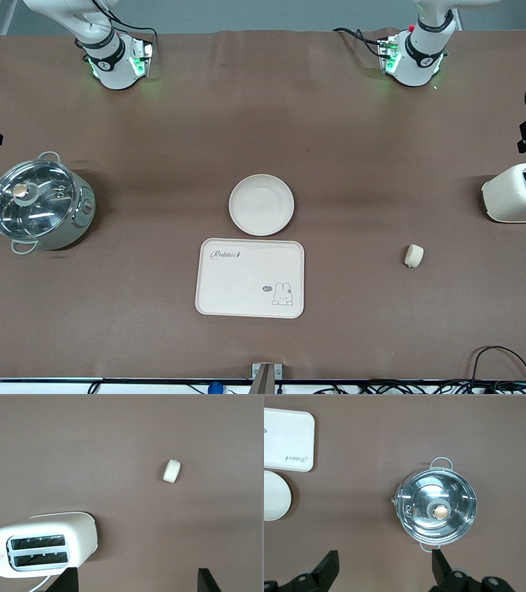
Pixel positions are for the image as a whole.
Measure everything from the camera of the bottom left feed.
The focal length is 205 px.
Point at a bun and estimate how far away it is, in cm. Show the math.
Pixel: (172, 472)
Edges: (168, 481), (175, 459)
Apparent size = sqrt((175 - 168)^2 + (481 - 459)^2) = 23 px
Physical size ≈ 6.8 cm
Depth = focal length * physical size / apparent size = 205 * 6.8 / 23 = 60.6 cm
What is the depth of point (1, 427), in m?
0.61
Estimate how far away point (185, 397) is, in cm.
59.2
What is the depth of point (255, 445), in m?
0.60
